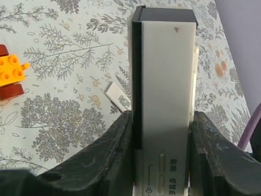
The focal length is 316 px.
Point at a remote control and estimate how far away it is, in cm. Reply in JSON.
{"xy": [164, 67], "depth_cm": 10.8}
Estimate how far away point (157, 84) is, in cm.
11.1
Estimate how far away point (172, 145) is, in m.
0.120
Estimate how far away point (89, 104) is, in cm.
46.6
